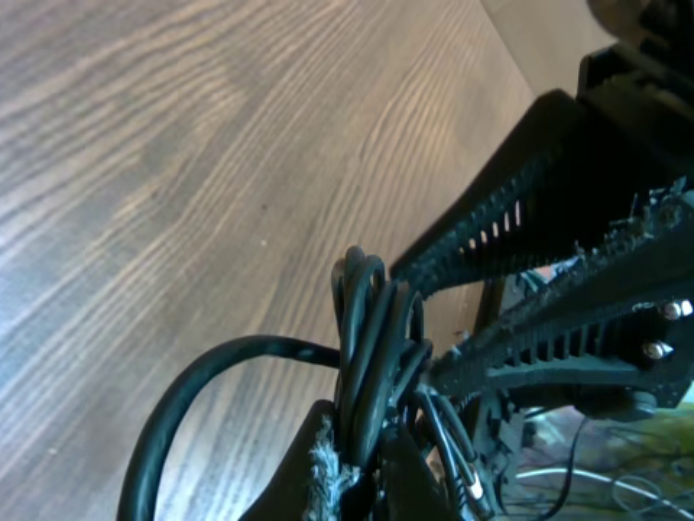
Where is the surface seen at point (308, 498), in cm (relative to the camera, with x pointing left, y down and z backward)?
(0.5, 3.1, -6.0)

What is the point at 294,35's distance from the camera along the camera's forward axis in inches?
15.10

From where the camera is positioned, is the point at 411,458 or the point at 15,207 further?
the point at 15,207

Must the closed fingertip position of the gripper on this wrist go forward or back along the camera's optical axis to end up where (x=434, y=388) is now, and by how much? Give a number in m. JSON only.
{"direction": "forward", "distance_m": 0.040}

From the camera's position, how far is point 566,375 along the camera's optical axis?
0.14 m

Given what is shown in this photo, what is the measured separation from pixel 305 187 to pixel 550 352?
0.25 meters

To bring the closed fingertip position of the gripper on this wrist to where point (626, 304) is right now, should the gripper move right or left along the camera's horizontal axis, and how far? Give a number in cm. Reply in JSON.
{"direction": "right", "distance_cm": 6.5}

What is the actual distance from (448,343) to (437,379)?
30.4cm

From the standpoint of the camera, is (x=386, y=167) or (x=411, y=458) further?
(x=386, y=167)

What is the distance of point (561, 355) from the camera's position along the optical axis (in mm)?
134

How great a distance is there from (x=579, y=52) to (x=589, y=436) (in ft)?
3.92

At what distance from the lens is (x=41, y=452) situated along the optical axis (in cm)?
20.0

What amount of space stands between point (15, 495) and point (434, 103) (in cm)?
48.8

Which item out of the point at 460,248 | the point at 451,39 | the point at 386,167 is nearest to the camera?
the point at 460,248

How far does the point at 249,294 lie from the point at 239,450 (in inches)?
3.53

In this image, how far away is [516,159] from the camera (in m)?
0.14

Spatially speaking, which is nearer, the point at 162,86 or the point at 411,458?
the point at 411,458

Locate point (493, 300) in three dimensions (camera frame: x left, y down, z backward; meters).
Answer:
(-0.147, 0.040, -0.466)

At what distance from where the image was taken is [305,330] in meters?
0.32

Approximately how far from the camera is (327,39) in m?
0.41

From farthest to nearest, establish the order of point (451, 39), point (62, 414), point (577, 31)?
point (577, 31)
point (451, 39)
point (62, 414)

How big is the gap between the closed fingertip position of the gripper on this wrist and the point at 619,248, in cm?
7.5

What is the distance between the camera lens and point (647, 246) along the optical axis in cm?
10.7

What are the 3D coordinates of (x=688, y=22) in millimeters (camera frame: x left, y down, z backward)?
(-70, -49, -93)

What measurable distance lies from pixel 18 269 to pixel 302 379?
6.53 inches

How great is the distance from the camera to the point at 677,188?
0.368 feet

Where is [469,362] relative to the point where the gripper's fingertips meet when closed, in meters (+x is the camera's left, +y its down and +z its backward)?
(-0.031, -0.005, -0.035)
